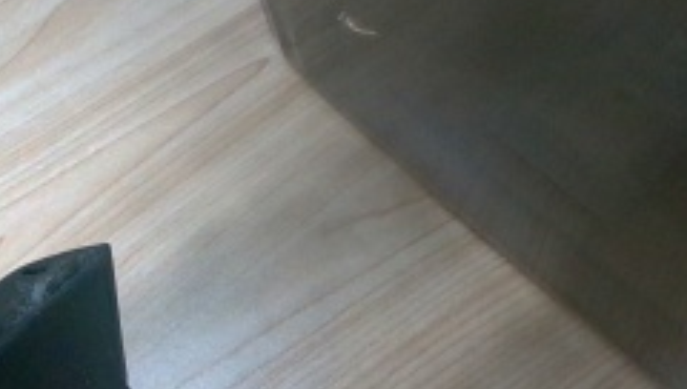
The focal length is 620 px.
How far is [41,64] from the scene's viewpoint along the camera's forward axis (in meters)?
0.199

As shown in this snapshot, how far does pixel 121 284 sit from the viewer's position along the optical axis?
16.2 centimetres

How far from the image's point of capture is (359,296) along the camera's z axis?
15.8cm

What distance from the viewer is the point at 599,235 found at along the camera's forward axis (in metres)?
0.119

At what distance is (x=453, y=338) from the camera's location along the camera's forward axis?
0.498ft

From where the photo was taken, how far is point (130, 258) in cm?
16.5

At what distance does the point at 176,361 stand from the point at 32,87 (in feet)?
0.333

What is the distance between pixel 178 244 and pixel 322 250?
0.126ft

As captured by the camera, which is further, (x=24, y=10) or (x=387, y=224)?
(x=24, y=10)

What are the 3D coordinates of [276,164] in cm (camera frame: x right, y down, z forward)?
(-1.9, -0.8, 17.9)

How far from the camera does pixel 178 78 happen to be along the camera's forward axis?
195 mm

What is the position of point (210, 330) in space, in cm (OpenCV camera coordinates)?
(-3.3, 3.5, 15.5)

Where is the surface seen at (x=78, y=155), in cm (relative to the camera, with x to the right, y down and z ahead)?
(-7.6, -1.1, 18.2)

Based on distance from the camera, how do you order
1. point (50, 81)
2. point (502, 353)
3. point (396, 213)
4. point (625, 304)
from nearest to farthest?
point (625, 304), point (502, 353), point (396, 213), point (50, 81)

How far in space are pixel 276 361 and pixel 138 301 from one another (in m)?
0.040

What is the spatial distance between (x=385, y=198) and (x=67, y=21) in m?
0.121

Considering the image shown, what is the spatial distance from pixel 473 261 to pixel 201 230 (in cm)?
7.4

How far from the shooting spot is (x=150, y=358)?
0.497ft

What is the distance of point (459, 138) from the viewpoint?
14.0 cm

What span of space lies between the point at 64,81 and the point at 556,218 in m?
0.152

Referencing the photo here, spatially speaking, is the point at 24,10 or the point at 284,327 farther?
the point at 24,10

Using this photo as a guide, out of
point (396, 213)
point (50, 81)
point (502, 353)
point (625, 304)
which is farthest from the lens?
point (50, 81)
